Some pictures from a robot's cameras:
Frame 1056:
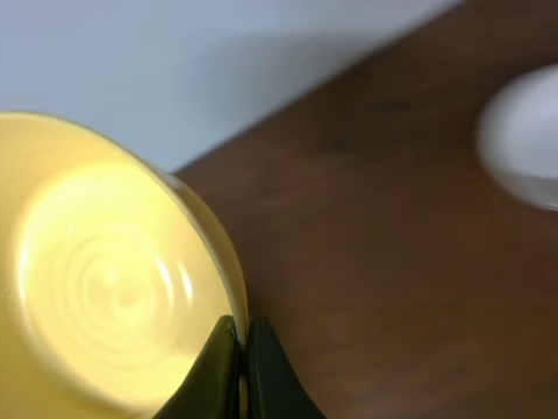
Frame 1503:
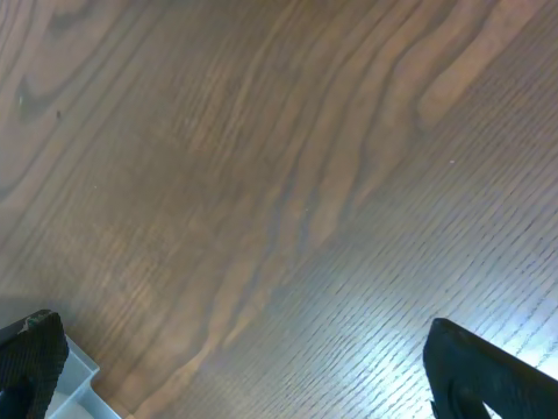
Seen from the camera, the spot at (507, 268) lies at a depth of 25.3 cm.
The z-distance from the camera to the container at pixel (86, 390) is 34.1 cm.
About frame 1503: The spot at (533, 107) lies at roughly 23.6 cm from the camera.
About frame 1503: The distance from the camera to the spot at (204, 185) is 28.8 cm.
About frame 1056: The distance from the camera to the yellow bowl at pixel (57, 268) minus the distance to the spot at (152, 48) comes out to -22.6 cm.
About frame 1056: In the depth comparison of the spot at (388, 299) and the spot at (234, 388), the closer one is the spot at (234, 388).
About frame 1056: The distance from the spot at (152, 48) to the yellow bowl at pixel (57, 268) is 29.5 cm.
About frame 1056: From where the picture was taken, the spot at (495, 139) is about 36.6 cm away.
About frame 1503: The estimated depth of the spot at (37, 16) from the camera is 29.3 cm.
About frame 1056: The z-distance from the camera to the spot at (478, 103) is 38.1 cm.
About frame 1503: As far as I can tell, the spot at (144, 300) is 31.8 cm from the camera.
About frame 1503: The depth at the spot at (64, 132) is 30.7 cm.
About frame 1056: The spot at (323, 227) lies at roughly 40.8 cm from the camera.
